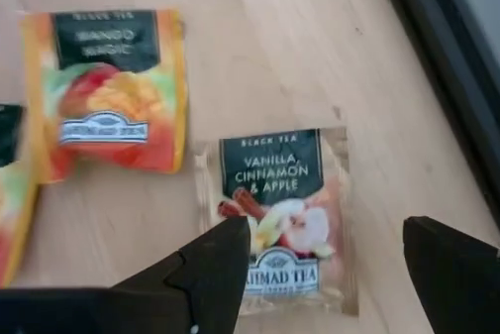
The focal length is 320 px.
Question: Measure the sideways offset of the orange mango sachet @ column 103, row 92 from the jaws.
Answer: 3.7 inches left.

Question: Is the gripper going to be short of the orange mango sachet @ column 103, row 92 even after moving 2.9 inches in the direction it points?
Answer: No.

